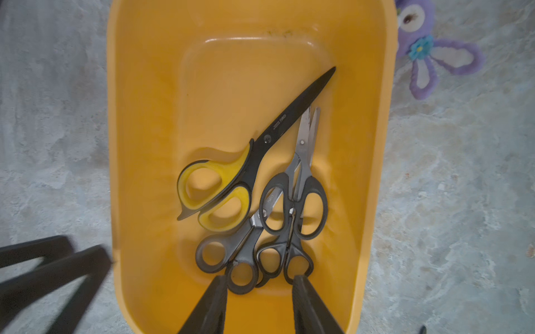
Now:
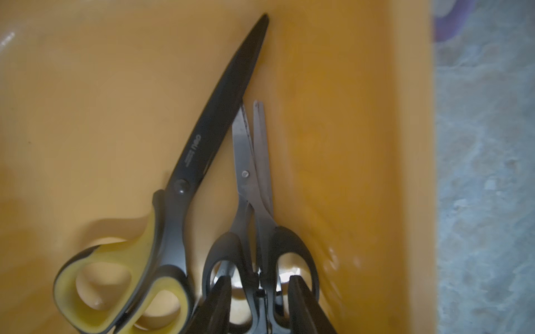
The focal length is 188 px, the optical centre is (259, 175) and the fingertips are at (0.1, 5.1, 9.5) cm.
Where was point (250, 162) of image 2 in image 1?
[307, 137]
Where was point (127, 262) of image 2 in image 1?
[224, 172]
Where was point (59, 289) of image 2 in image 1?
[183, 176]
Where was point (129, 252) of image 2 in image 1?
[227, 166]
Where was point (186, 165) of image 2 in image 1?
[273, 128]
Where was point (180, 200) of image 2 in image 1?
[263, 147]
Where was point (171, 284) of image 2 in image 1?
[243, 192]
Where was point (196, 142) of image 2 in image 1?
[283, 118]
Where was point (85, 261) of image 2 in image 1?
[202, 165]
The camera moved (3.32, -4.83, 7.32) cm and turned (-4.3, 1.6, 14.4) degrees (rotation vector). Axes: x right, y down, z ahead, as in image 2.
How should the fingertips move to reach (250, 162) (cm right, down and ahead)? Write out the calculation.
Same point in image 1: (307, 137)
Lens distortion: small
Corrected for the turn = (307, 137) rotated by (4.3, -1.6, -14.4) degrees = (290, 112)
Disparity in y = 112 - 162 = -50 px
Pixels from centre = 112 - 175 = -63 px
Depth = (focal length * move down - pixels from centre * move ahead) / disparity = (188 * (-4.83) - (-63) * 7.32) / (-50) = (-908.04 - (-461.16)) / (-50) = -446.88 / (-50) = 8.9 cm
Right of the camera = (x - centre x) * depth / focal length = (250 - 259) * 8.9 / 188 = -0.4 cm
Down from the camera = (y - centre y) * depth / focal length = (162 - 175) * 8.9 / 188 = -0.6 cm
From the fingertips = (right, down, depth) - fingertips = (-0.4, -0.6, 8.9) - (0.1, 5.1, 9.5) = (-0.5, -5.7, -0.6) cm
Between the fingers? no
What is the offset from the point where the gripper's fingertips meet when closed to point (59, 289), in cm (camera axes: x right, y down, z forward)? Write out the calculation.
Same point in image 1: (183, 176)
Lens distortion: small
Corrected for the turn = (183, 176) rotated by (4.3, -1.6, -14.4) degrees = (178, 182)
Disparity in x = 178 - 59 = 119 px
Pixels from centre = 178 - 259 = -81 px
Depth = (focal length * move right - pixels from centre * move ahead) / disparity = (188 * 3.32 - (-81) * 7.32) / 119 = (624.16 - (-592.92)) / 119 = 1217.08 / 119 = 10.2 cm
Right of the camera ~ -10.9 cm
Down from the camera ~ 5.7 cm
From the fingertips = (right, down, depth) - fingertips = (-10.9, 5.7, 10.2) - (0.1, 5.1, 9.5) = (-11.0, 0.6, 0.7) cm
Between the fingers? no
